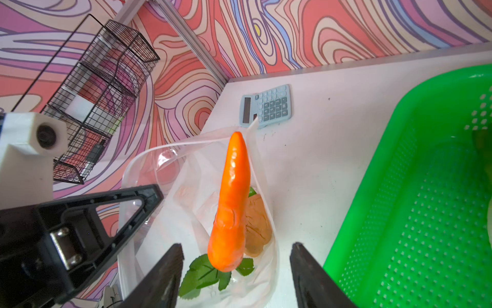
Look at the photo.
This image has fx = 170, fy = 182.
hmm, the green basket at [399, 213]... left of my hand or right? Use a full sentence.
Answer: Relative to the end effector, the green basket at [399, 213] falls on the right.
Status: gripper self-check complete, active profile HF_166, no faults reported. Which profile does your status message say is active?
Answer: HF_166
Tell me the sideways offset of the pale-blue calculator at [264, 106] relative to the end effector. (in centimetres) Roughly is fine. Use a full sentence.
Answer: The left/right displacement of the pale-blue calculator at [264, 106] relative to the tool tip is 9 centimetres right.
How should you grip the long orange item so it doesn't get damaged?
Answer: Gently, around its middle
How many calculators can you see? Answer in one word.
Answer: One
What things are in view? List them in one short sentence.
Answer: I can see a carrot-like orange item and green leaves in a clear bag, a calculator, a green basket, a black wire basket and a swirly patterned backdrop.
